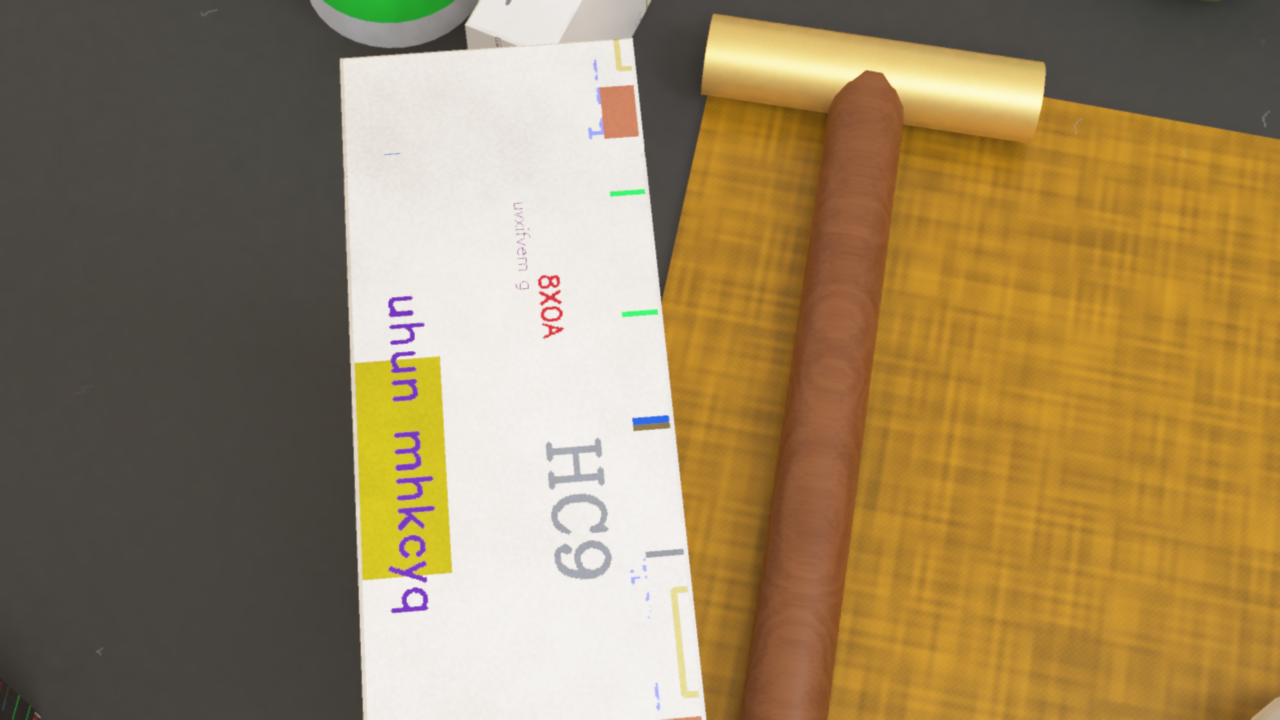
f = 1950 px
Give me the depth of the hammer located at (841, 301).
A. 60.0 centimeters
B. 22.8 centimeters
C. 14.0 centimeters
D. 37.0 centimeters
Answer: A.
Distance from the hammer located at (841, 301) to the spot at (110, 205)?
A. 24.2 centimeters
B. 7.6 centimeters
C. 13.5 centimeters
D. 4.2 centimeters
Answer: A.
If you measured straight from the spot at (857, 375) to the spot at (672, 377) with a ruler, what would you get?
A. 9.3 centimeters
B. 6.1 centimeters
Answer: B.
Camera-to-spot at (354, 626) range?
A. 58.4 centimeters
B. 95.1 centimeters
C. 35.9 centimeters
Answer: A.
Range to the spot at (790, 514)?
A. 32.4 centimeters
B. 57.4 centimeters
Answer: B.
